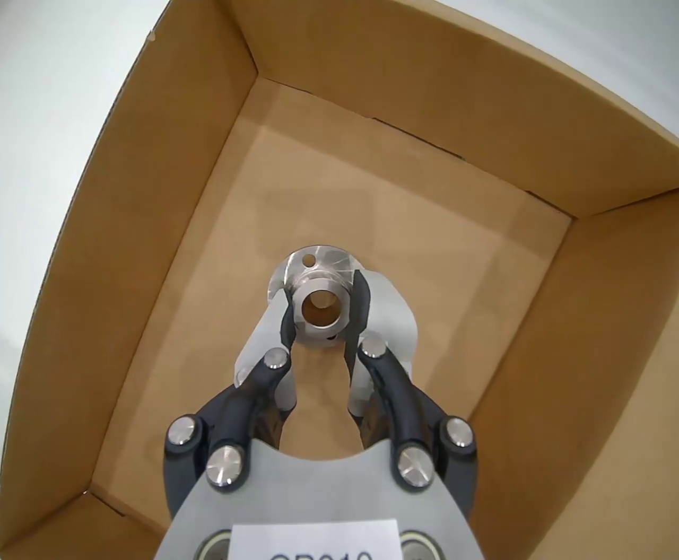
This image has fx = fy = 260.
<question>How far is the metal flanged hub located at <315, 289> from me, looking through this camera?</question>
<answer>12.1 centimetres</answer>
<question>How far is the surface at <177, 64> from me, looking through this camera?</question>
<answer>9.9 centimetres</answer>
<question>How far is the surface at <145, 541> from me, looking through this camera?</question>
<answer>15.0 centimetres</answer>
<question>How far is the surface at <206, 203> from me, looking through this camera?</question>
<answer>14.8 centimetres</answer>
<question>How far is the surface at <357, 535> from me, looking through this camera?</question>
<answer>4.5 centimetres</answer>
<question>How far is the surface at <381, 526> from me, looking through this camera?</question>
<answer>4.6 centimetres</answer>
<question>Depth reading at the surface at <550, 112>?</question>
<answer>8.8 centimetres</answer>
